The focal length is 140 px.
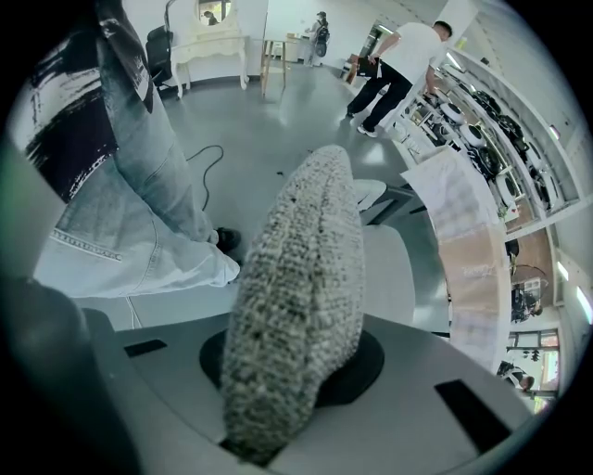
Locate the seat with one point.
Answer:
(394,270)

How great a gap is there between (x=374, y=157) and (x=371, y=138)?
0.394 m

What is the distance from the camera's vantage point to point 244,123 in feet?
3.642

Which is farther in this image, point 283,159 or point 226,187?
point 283,159

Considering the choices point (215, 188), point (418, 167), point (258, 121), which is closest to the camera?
point (418, 167)

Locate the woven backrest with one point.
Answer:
(296,279)

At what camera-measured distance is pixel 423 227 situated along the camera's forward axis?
1235mm

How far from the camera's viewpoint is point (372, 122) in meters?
1.280

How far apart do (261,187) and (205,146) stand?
2.229 ft

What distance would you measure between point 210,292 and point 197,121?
5.244 feet

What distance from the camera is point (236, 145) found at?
3.318ft

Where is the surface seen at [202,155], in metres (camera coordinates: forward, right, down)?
(0.919, -0.765, -0.630)

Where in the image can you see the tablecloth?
[463,251]

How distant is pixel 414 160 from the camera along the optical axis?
1.933 meters

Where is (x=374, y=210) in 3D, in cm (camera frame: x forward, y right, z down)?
(111.6, 67.4, -20.1)

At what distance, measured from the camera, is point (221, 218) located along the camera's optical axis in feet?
2.694

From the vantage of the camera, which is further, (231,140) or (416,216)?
(416,216)

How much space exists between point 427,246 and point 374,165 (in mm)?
1042

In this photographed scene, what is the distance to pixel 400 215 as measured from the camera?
1.188m

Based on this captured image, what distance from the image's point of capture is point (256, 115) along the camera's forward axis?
1.182m
